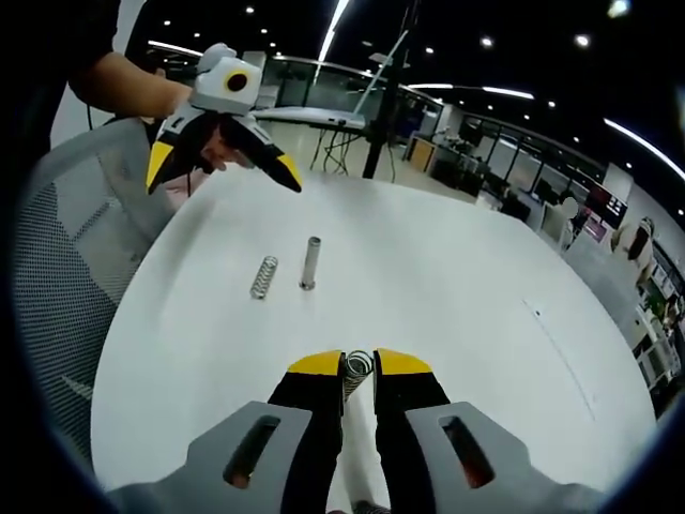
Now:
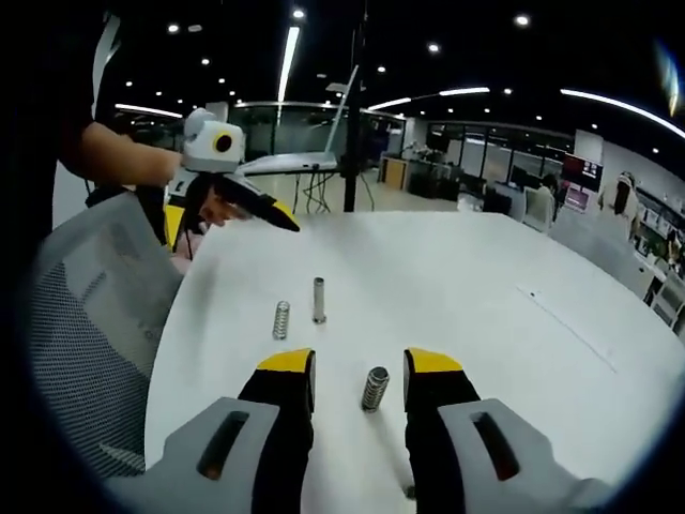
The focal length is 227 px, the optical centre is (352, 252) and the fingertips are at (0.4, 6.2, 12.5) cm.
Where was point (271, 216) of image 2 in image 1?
[273, 170]
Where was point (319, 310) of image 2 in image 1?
[309, 274]
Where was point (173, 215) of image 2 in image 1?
[159, 153]
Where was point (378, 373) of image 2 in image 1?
[357, 367]
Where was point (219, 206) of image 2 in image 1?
[224, 148]
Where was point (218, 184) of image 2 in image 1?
[225, 126]
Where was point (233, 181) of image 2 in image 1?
[242, 125]
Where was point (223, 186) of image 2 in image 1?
[229, 129]
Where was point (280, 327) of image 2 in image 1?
[261, 285]
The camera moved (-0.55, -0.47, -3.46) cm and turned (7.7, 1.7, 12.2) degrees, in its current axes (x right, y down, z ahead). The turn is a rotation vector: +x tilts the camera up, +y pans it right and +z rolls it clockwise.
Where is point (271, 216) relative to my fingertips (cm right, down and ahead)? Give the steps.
In image 1: (273, 170)
Lens distortion: too large to triangulate
Estimated depth ≈ 26.9 cm
Right of the camera ≈ -10.2 cm
Down from the camera ≈ -4.5 cm
From the fingertips = (right, down, depth) − fingertips = (-10.2, -4.5, 26.9) − (0.4, 6.2, 12.5) = (-10.6, -10.7, 14.4) cm
If I closed now, would that point be between the fingertips? no
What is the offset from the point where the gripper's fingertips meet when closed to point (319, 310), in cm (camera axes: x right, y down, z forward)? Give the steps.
In image 1: (309, 274)
Lens distortion: small
Corrected for the turn = (309, 274) rotated by (-7.7, -1.7, -12.2) degrees = (310, 315)
Shift in x = 310 − 319 = -9 px, too small to triangulate
Estimated depth ≈ 25.2 cm
Right of the camera ≈ -3.8 cm
Down from the camera ≈ 6.6 cm
From the fingertips = (right, down, depth) − fingertips = (-3.8, 6.6, 25.2) − (0.4, 6.2, 12.5) = (-4.2, 0.4, 12.7) cm
If I closed now, would that point be between the fingertips? no
